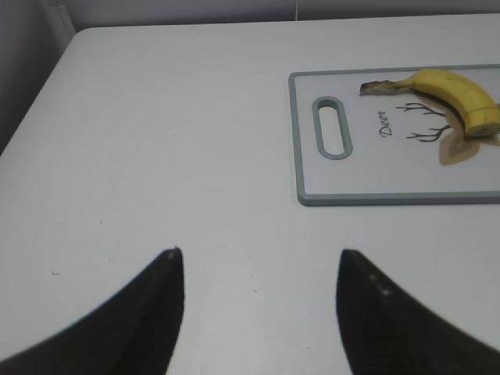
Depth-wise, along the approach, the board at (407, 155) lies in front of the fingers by 32 centimeters.
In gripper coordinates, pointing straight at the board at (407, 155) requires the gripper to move down.
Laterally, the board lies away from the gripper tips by 17 centimeters to the right.
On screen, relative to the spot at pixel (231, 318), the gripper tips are higher.
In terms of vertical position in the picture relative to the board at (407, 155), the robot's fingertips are further down.
